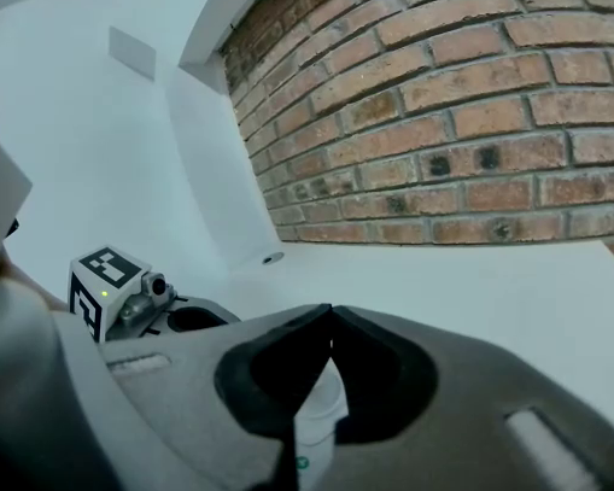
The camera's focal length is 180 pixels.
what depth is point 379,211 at About 13.7 inches.
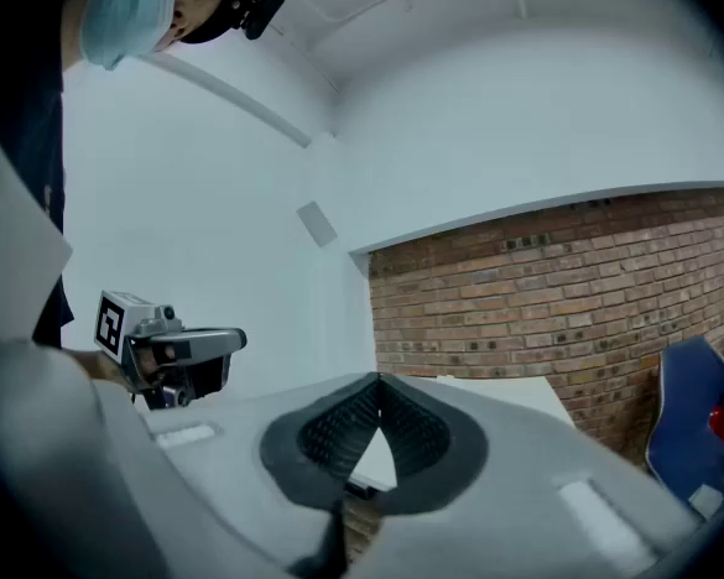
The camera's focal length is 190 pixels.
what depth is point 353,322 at About 37.3 inches.
